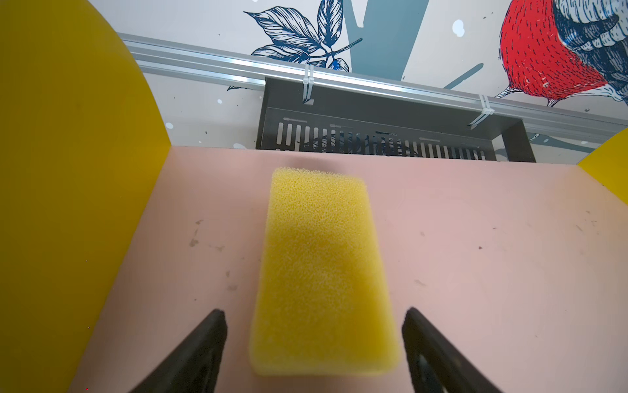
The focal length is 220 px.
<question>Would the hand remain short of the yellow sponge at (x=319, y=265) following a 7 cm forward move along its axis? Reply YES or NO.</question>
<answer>NO</answer>
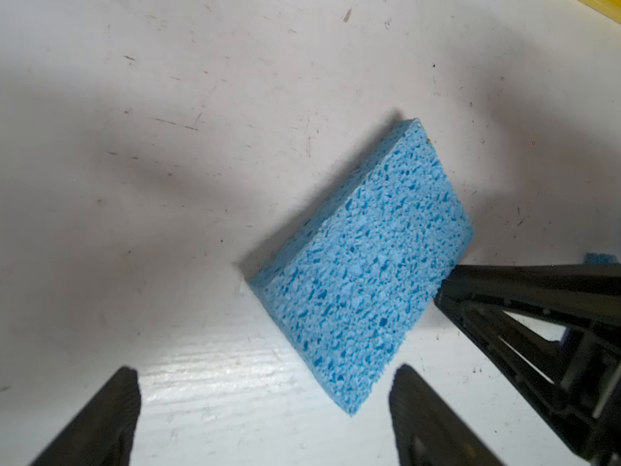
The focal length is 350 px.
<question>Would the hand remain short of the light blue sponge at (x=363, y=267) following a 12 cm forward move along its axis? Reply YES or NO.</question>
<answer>NO</answer>
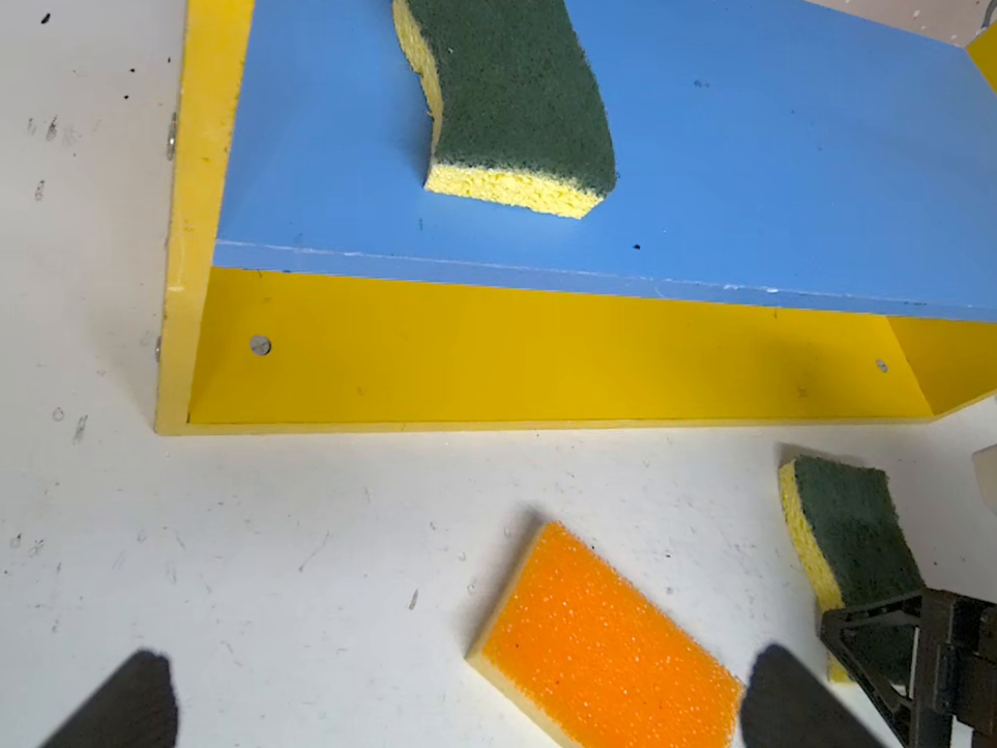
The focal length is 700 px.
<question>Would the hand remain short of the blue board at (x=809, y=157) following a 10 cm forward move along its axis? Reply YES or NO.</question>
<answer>YES</answer>
